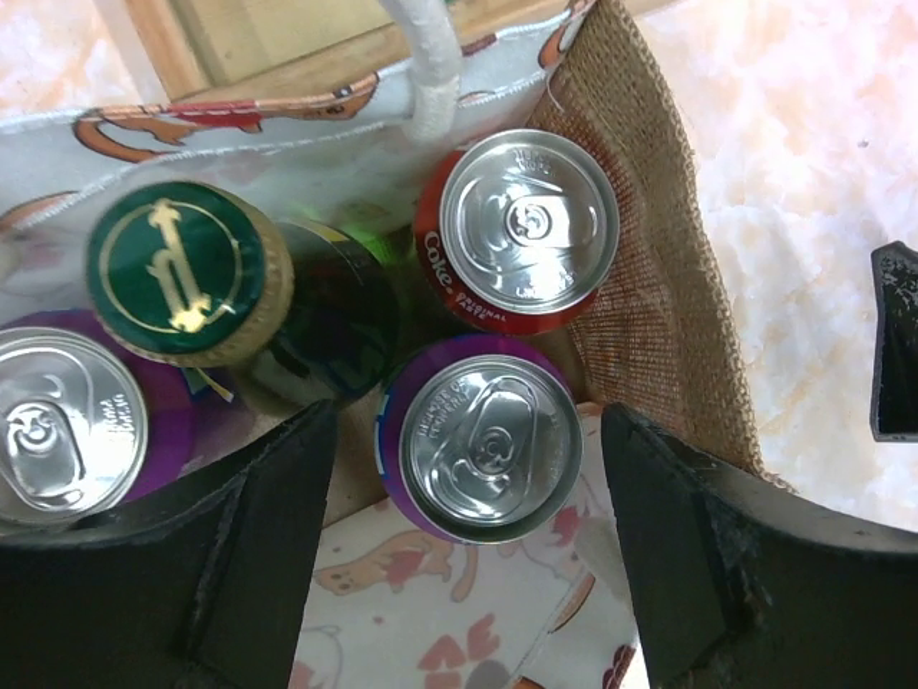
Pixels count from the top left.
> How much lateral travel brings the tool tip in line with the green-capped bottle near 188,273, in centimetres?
Left: 4.0 centimetres.
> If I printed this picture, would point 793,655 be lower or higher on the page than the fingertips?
Lower.
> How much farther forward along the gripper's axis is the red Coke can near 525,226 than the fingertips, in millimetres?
Roughly 48 millimetres.
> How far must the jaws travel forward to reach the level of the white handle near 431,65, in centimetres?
Roughly 3.3 centimetres.
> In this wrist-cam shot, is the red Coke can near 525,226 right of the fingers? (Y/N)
Y.
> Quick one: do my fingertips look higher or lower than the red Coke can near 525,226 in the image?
Lower.
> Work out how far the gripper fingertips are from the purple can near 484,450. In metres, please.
Roughly 0.015 metres.
